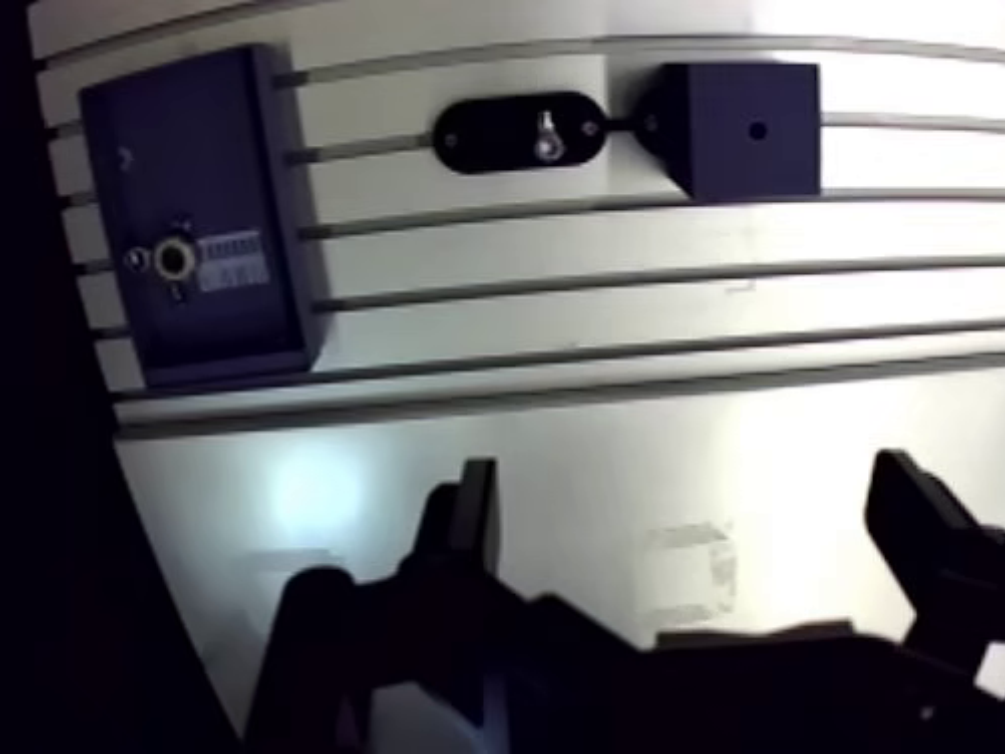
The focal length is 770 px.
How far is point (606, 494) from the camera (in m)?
0.55
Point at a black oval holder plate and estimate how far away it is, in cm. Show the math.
Position in the image: (488, 129)
Opposite edges: (434, 140), (608, 125)
Apparent size = √((608 − 434)² + (140 − 125)²) = 175 px
True size ≈ 10.4 cm
Distance from the camera = focal length × true size ÷ apparent size = 770 × 10.4 ÷ 175 = 45.8 cm
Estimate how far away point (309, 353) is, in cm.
47.2
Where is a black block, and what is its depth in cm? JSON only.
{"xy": [727, 113], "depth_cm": 38.0}
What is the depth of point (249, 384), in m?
0.51
